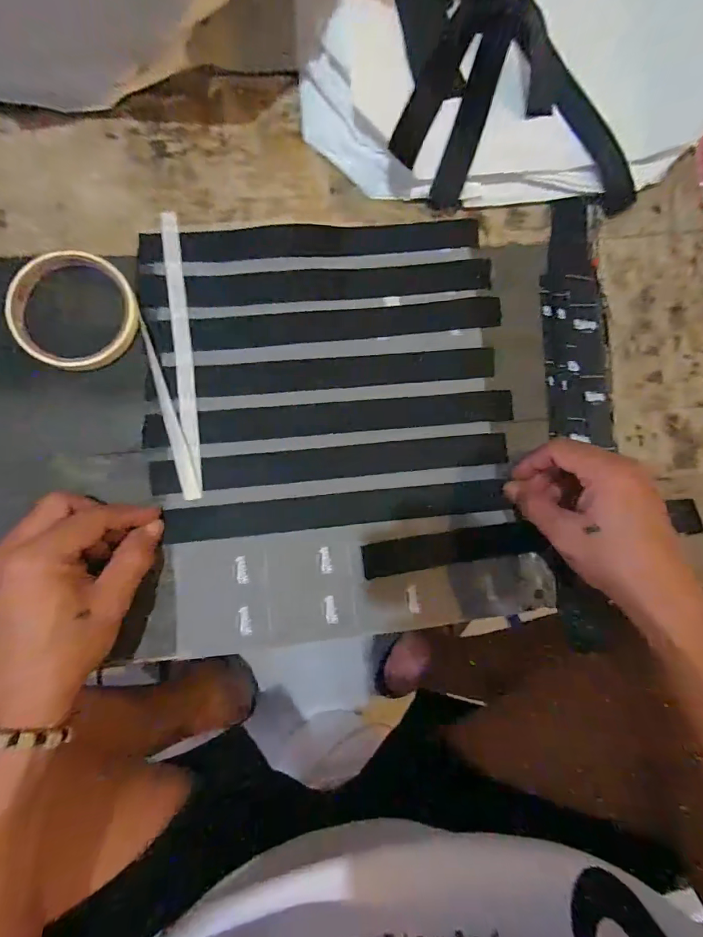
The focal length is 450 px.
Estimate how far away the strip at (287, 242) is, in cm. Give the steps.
Edges: (139, 249), (478, 234)
Real span ~ 27.8 cm
Span in pixels = sqrt((478 - 139)**2 + (249 - 234)**2) = 339 px
Distance = focal length * real span / span in pixels = 450 * 27.8 / 339 = 36.9 cm
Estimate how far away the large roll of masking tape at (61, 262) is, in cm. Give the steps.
Edges: (4, 312), (140, 312)
Real span ~ 10.0 cm
Span in pixels = 140 - 4 = 136 px
Distance = focal length * real span / span in pixels = 450 * 10.0 / 136 = 33.1 cm
